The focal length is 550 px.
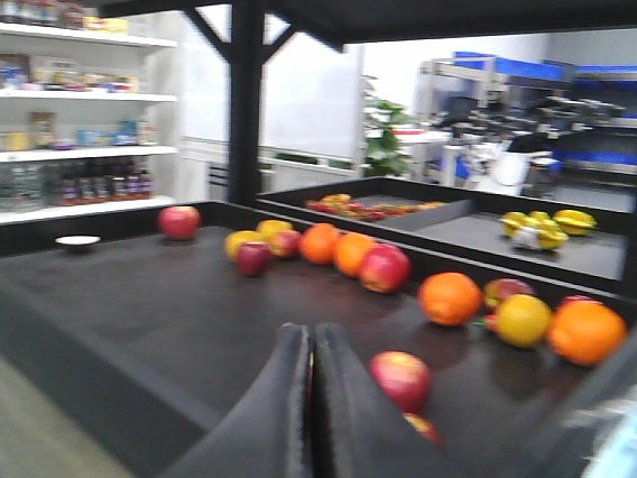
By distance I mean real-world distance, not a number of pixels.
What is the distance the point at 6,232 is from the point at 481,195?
4.557 ft

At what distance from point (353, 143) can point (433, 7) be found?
80.7 centimetres

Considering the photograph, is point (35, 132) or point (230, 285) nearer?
point (230, 285)

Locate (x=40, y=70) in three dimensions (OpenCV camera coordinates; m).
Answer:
(-1.404, -0.855, 2.801)

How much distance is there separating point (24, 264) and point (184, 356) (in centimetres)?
56.1

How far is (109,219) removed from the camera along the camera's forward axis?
1341mm

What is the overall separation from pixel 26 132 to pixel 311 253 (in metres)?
2.297

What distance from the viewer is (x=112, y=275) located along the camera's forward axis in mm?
1100

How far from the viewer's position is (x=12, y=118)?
282.8 centimetres

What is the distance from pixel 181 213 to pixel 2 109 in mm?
1985

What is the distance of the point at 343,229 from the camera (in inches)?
54.85

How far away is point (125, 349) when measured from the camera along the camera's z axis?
791 mm

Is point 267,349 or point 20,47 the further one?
point 20,47

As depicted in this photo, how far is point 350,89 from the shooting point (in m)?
2.031

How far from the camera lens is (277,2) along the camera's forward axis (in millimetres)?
1509

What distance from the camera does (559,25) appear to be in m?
1.229

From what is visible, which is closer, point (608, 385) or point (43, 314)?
point (608, 385)

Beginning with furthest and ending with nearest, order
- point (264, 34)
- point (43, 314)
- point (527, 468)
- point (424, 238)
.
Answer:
point (264, 34), point (424, 238), point (43, 314), point (527, 468)

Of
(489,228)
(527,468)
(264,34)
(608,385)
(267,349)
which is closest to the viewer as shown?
(527,468)

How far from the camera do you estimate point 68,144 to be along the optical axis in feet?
9.475

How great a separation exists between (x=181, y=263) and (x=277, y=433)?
3.831 ft

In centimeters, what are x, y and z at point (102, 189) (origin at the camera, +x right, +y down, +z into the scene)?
(-116.6, -27.0, 299.4)

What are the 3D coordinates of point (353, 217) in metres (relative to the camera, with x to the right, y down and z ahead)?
(0.103, -0.064, 1.643)
